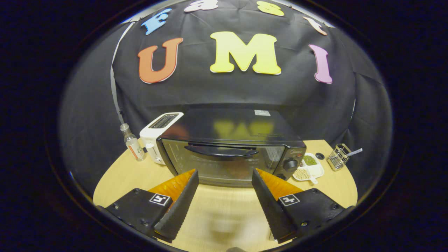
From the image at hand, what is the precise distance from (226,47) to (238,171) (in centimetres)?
62.8

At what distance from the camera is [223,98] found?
552 mm

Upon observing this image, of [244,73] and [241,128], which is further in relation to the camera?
[244,73]

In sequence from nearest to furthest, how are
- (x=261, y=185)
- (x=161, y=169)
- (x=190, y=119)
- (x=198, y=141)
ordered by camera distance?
(x=261, y=185), (x=198, y=141), (x=190, y=119), (x=161, y=169)

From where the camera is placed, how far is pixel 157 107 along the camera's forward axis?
1.851ft

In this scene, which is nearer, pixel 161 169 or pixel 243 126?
pixel 243 126

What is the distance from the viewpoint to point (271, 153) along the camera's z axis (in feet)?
0.694

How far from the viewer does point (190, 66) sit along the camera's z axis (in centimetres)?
48.1

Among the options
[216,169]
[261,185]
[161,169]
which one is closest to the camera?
[261,185]

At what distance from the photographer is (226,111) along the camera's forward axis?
39.6 cm

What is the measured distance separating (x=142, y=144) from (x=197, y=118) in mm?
463

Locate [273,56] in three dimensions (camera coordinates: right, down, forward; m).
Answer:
(0.245, -0.434, 0.437)

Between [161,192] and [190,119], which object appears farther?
[190,119]

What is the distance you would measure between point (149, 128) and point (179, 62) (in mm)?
422

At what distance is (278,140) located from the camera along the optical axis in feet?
0.698

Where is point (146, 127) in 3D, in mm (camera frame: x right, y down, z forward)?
(-312, -3, 356)

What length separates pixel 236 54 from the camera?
455 millimetres

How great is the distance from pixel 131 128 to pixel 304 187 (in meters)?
1.068

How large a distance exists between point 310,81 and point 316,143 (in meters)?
0.411

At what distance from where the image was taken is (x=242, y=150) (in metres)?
0.207

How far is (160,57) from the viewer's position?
435mm

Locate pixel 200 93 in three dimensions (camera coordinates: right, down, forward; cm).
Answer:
(-14.0, -20.3, 54.4)
